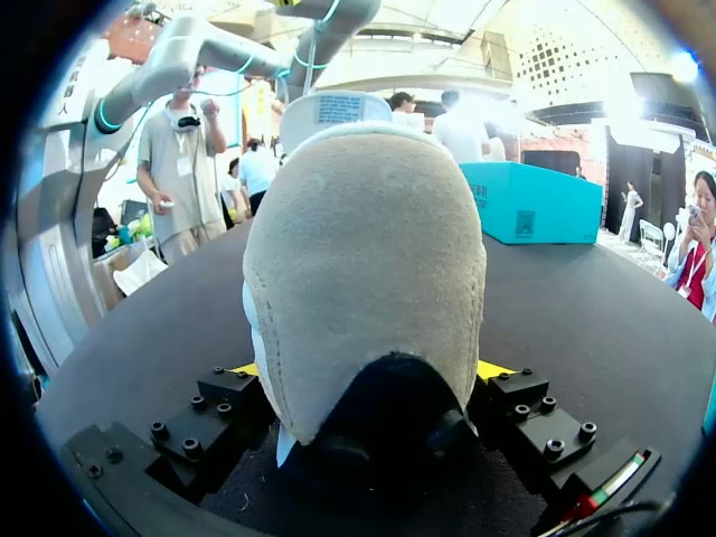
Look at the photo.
[request] How much distance separates the camera from the point at (335, 453)? I need it in centimeters. Number only.
[reply] 4.9
[request] How much distance separates the camera from the point at (502, 169)? I need it in centimeters. Number only.
[reply] 32.4
[request] How much distance separates the camera from the point at (520, 206)? I need it in centimeters. Number only.
[reply] 32.5
